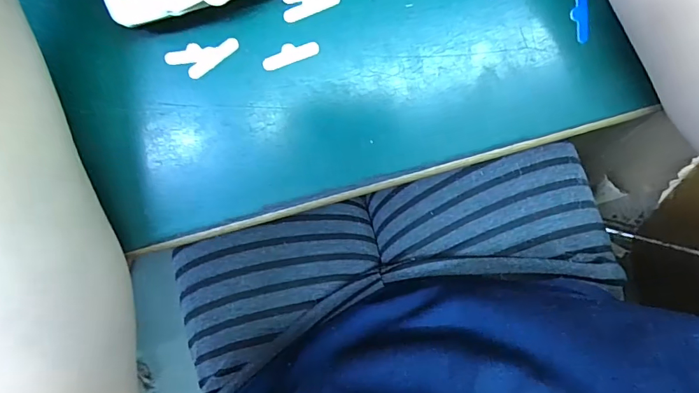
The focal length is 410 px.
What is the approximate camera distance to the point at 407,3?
193 mm

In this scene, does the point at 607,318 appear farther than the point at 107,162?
No

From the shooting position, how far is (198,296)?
0.356 meters

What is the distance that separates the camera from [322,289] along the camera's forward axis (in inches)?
13.75

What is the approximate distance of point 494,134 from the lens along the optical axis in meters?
0.204

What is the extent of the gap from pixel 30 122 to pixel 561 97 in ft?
0.750

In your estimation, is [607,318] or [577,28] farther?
[577,28]

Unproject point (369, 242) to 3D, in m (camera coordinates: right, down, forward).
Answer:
(0.019, 0.044, 0.390)

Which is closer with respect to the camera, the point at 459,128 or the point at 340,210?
the point at 459,128

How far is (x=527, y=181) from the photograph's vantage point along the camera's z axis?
346 millimetres

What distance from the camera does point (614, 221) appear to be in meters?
0.433

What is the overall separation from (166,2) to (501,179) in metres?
0.278

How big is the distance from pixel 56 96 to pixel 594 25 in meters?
0.242

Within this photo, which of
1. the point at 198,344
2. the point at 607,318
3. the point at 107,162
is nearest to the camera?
the point at 607,318

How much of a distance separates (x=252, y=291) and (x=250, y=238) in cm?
4.4

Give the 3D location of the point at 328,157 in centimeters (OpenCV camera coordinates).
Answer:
(-1.0, -1.9, 20.1)

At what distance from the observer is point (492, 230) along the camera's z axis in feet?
1.122

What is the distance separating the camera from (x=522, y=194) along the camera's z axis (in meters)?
0.342

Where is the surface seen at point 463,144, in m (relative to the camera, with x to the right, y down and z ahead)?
(0.056, -0.026, 0.203)

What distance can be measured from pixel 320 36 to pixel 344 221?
8.50 inches

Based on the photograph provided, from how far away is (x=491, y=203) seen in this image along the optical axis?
345 mm

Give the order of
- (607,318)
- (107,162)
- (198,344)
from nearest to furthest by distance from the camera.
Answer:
(607,318) < (107,162) < (198,344)
